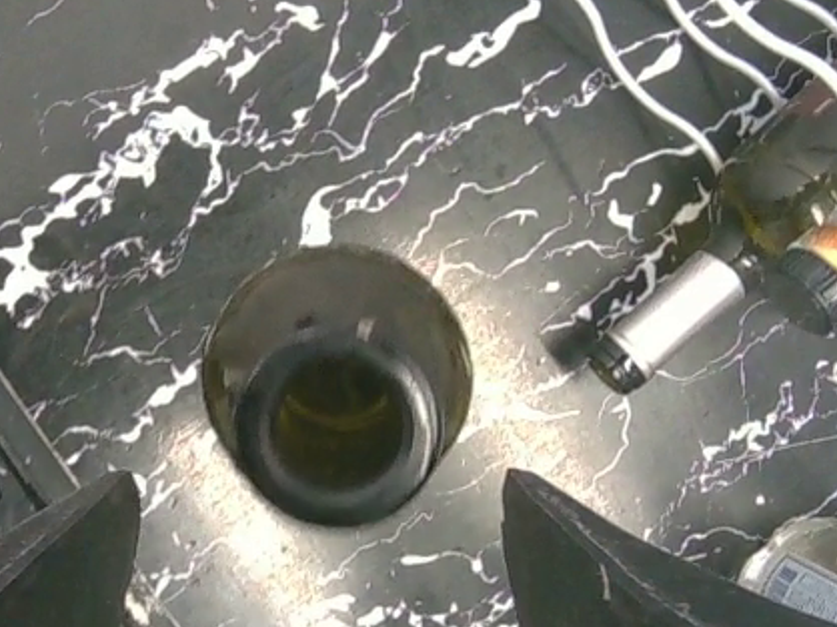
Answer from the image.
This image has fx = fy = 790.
If the label near [797, 583] were turned to face toward the bottle near [335, 373], which way would it face in the image, left or right?
left
After rotating this photo by 180 degrees, is the bottle near [335, 373] to the left or right of the label near [797, 583]?
right
